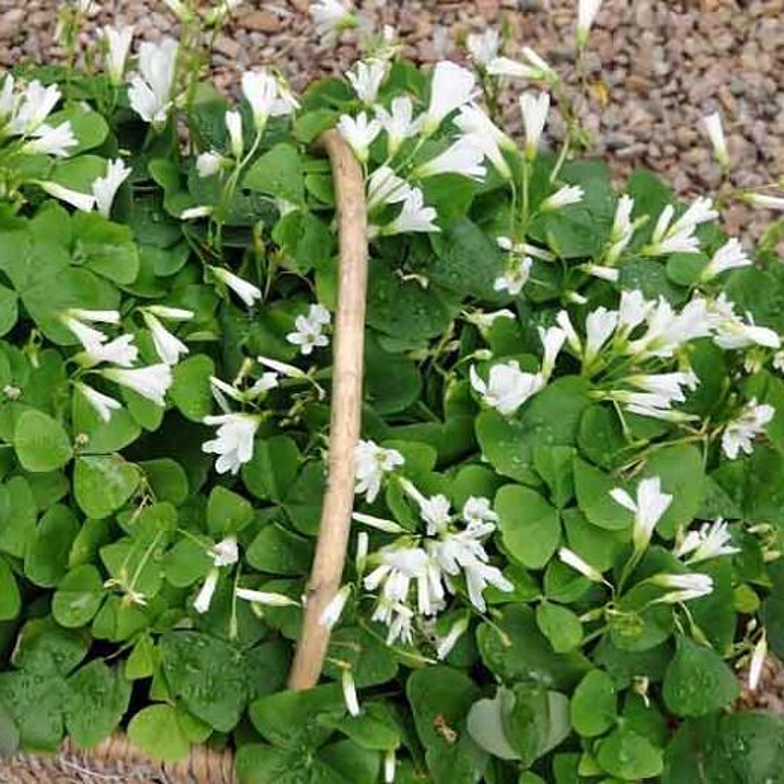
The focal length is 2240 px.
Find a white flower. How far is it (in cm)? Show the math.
Position in the image: (644, 508)
Opposite edges: (640, 552), (649, 477)
Apparent size = √((649 - 640)² + (552 - 477)²) = 76 px
Real size ≈ 3.0 cm
Distance from the camera = focal length × real size / apparent size = 2240 × 3.0 / 76 = 88.4 cm
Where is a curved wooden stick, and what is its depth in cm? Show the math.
Position in the image: (343, 410)
Opposite edges: (311, 686), (347, 143)
Apparent size = √((347 - 311)² + (686 - 143)²) = 544 px
Real size ≈ 20.7 cm
Distance from the camera = focal length × real size / apparent size = 2240 × 20.7 / 544 = 85.2 cm
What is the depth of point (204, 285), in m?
0.945
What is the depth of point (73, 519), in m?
0.903
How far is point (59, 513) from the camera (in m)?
0.897
